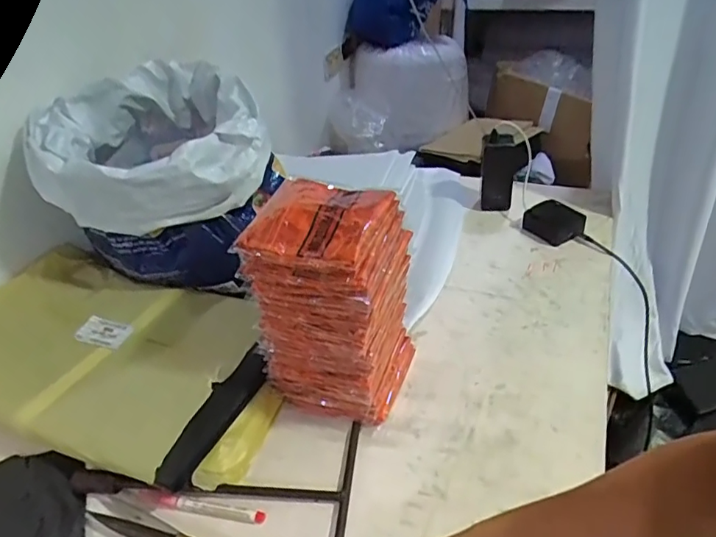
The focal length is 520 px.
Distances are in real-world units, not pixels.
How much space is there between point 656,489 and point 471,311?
396 millimetres

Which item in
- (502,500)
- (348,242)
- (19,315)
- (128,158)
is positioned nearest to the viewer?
(348,242)

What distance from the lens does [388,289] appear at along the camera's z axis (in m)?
0.54

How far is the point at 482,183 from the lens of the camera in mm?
969

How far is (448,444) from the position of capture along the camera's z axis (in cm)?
58.8

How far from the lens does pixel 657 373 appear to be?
41.00 inches

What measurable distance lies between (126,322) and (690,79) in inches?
34.07

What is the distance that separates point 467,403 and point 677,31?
0.66 m

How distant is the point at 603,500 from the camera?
0.38 meters

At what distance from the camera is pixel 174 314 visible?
2.260 feet

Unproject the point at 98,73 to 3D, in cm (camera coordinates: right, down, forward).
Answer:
(-63.0, -47.5, 128.6)

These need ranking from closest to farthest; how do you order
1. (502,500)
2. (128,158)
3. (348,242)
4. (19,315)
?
(348,242)
(502,500)
(19,315)
(128,158)

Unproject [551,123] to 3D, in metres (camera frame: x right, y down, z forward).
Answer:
(0.611, -0.459, 1.623)

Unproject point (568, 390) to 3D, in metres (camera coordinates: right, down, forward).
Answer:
(0.252, 0.146, 0.623)

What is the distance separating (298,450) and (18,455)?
0.33 metres

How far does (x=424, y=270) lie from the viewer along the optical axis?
3.866ft

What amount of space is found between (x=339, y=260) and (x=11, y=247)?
1.828ft

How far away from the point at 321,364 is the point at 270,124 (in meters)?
1.13

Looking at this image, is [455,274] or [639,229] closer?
[455,274]

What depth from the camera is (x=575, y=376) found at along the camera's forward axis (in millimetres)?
638

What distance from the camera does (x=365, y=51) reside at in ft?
5.34

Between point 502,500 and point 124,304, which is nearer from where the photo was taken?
point 502,500

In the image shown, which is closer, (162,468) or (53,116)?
(162,468)
